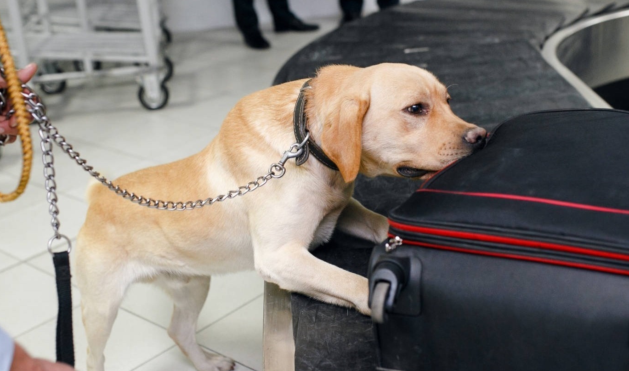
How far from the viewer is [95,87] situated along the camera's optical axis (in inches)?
207

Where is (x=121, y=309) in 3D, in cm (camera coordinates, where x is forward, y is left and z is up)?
(232, 68, -44)

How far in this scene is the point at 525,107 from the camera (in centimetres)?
222

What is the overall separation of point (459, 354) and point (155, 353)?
1.36 m

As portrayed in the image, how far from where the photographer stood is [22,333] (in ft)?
7.27

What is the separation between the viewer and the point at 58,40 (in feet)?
14.6

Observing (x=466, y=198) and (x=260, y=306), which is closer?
(x=466, y=198)

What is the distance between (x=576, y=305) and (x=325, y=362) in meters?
0.51

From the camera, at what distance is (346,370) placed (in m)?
1.17

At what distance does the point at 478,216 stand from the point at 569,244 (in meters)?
0.14

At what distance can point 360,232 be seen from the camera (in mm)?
1628

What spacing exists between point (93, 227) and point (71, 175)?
1992 mm

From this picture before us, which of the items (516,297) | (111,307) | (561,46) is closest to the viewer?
(516,297)

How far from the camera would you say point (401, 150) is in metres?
1.38

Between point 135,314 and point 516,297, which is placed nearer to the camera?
point 516,297

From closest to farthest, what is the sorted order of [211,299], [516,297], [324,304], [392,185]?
[516,297] < [324,304] < [392,185] < [211,299]

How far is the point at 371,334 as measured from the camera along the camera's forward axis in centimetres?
127

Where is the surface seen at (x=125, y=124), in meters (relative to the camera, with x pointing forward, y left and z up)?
(4.28, 1.22, 0.40)

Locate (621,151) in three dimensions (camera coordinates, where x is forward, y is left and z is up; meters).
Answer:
(1.04, -0.49, 0.05)

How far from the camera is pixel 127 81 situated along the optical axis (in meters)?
5.37

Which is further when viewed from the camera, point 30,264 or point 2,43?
point 30,264

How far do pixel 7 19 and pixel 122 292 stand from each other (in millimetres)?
4416

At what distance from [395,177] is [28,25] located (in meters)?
3.91
